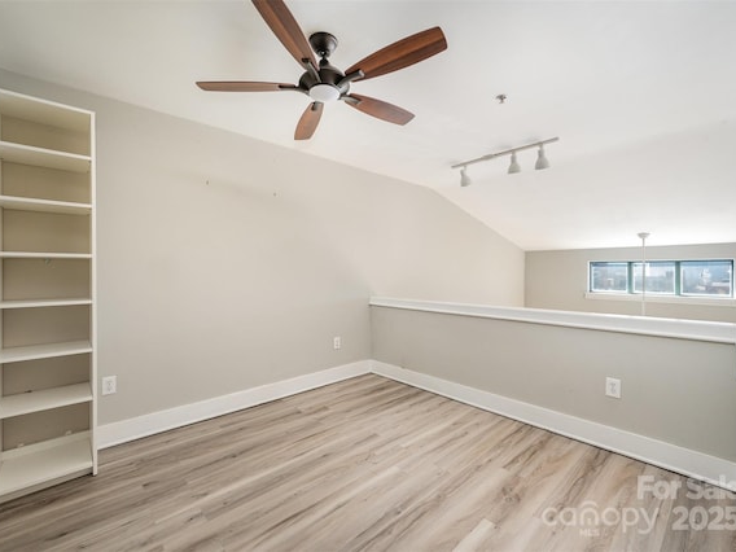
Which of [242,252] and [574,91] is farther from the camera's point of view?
[242,252]

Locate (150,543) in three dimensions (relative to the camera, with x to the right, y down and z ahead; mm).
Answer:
(-961, 1182, 1477)

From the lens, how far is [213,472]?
6.57ft

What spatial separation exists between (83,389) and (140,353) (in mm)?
400

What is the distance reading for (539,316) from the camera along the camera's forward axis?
2626 millimetres

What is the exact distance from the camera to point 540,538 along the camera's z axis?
1.55m

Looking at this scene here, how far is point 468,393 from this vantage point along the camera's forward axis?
3.02 meters

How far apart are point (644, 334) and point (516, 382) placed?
0.92m

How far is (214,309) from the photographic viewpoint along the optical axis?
2726mm

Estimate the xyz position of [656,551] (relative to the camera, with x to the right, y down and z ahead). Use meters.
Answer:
(1.22, 1.16, 1.49)

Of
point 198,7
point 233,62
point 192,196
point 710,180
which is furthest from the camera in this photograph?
point 710,180

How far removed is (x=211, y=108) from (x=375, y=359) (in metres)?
2.86

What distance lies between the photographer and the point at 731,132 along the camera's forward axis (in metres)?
2.77

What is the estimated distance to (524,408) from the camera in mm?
2685

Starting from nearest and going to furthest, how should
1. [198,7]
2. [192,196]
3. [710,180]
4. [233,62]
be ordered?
[198,7] < [233,62] < [192,196] < [710,180]

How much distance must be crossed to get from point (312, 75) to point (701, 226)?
16.4 ft

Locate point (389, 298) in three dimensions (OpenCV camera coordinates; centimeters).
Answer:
(23, 25, 378)

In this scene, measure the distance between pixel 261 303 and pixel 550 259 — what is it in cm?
533

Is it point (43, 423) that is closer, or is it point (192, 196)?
point (43, 423)

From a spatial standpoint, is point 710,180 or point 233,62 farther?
point 710,180

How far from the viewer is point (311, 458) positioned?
217 cm

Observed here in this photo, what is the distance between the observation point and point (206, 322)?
106 inches

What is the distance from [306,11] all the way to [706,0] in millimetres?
1713
